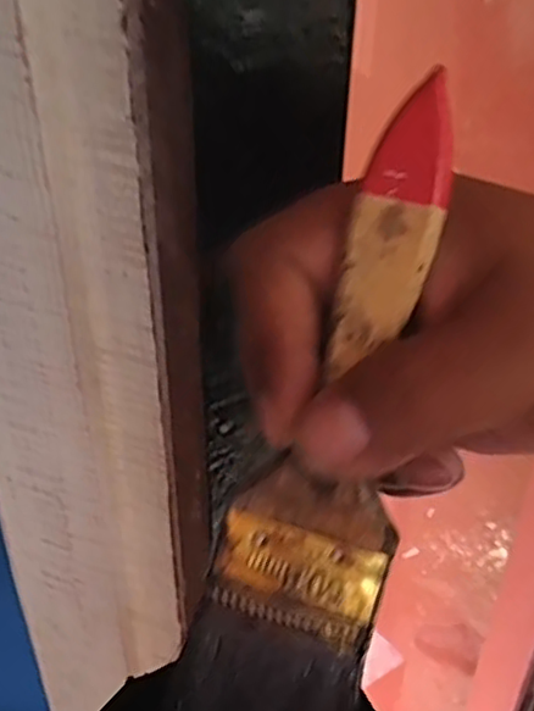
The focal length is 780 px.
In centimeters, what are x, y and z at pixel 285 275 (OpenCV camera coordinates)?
(0.4, -1.8, 17.8)

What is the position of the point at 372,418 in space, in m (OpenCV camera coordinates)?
(0.023, 0.014, 0.165)

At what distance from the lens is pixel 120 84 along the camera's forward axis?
0.871ft

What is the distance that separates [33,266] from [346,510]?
18.2 centimetres

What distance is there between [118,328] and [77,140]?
0.071m

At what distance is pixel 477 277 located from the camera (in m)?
0.180

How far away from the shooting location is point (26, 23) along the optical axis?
26.1cm

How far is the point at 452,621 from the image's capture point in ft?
6.474

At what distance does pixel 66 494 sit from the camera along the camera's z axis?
367mm

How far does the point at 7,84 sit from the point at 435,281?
0.549 ft

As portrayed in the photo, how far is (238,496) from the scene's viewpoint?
18.3 cm

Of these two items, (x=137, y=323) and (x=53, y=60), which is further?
(x=137, y=323)

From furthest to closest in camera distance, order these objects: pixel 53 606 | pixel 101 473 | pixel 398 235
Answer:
pixel 53 606 → pixel 101 473 → pixel 398 235

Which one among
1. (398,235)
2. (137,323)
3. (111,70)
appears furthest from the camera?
(137,323)

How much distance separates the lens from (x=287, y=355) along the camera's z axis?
6.92 inches

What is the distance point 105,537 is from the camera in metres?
0.376

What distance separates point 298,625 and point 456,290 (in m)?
0.087

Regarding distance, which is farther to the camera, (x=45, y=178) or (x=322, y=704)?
(x=45, y=178)

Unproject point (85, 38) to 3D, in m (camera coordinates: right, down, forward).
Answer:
(-0.056, -0.098, 0.263)

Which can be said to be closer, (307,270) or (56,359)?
(307,270)

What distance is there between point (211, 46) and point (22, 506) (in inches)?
9.62

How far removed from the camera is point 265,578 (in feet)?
0.590
